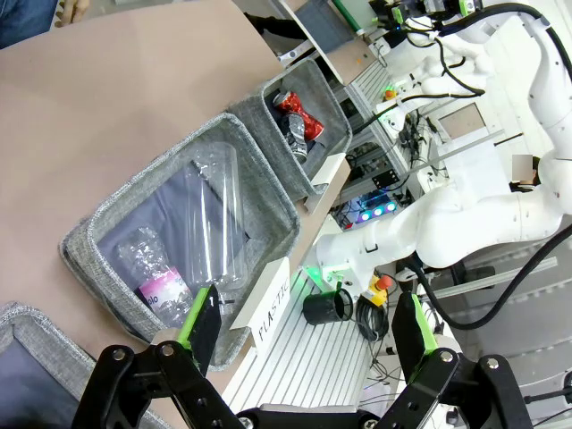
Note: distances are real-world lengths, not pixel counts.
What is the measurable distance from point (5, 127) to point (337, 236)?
746mm

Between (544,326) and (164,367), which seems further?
(544,326)

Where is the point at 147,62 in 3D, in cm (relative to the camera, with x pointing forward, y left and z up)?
(50.7, 23.9, 28.9)

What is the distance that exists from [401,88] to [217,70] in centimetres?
117.6

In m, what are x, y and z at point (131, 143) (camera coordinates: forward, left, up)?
(0.445, 0.222, 0.118)

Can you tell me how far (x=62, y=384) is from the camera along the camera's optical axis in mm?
261

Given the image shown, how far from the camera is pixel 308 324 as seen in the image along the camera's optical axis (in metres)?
0.762

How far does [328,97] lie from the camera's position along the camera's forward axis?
0.653 meters

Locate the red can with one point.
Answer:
(297, 105)

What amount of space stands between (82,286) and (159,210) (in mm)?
151

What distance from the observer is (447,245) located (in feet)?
1.972

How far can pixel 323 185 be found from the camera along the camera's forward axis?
1.915 ft

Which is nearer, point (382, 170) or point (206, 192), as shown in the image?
point (206, 192)

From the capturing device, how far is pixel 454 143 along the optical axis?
143.8 cm

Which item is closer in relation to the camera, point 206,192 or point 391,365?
point 206,192

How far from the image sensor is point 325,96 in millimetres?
651

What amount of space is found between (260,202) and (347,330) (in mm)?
536

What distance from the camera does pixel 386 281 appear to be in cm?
90.1
